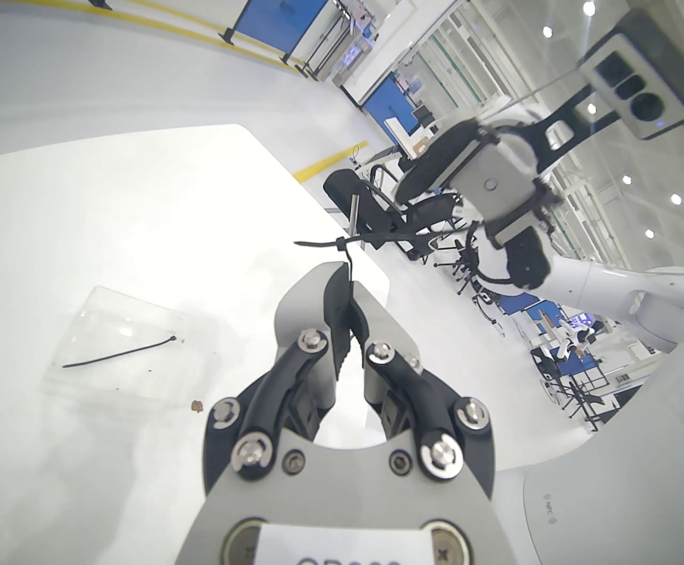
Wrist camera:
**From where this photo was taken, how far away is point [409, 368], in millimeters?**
83 millimeters from the camera.

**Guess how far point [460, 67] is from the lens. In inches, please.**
I'd estimate 172.8 inches.

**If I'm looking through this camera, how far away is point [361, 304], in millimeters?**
114 millimeters or so.

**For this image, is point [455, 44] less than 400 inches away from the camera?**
Yes

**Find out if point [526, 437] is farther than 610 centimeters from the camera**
No

